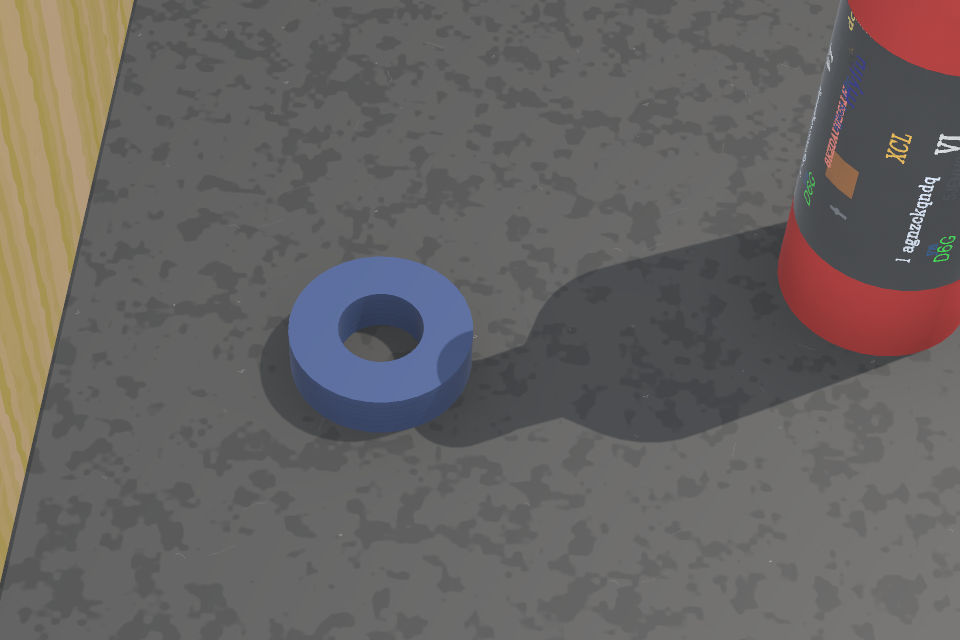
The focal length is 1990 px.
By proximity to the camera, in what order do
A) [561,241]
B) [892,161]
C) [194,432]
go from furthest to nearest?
1. [561,241]
2. [194,432]
3. [892,161]

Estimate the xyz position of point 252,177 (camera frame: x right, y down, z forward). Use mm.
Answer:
(-92, -58, 808)

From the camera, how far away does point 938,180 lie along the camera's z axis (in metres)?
0.684

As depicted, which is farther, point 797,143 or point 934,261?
point 797,143

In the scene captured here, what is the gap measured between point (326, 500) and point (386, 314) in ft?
0.271

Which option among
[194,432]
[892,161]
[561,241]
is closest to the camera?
[892,161]

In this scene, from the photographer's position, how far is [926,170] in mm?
681

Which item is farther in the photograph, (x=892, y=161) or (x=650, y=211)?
(x=650, y=211)

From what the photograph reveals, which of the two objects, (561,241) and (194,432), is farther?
(561,241)

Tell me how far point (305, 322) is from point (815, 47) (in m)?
0.274

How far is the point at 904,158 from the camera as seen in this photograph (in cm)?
67.9

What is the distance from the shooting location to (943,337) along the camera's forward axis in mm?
766

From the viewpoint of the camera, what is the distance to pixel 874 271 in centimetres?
72.7

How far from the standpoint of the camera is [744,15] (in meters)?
0.877

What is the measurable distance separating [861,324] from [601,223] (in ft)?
0.375

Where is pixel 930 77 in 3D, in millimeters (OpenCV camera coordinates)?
(147, -79, 649)

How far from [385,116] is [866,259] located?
219mm

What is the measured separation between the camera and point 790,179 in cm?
81.8

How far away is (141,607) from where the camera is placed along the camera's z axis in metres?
0.685

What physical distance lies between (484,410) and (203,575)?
122 mm

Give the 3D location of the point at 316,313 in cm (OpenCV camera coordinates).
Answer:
(-6.1, -0.2, 74.2)

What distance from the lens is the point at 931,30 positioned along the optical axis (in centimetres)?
63.5

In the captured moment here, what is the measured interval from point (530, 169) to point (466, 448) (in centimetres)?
14.1
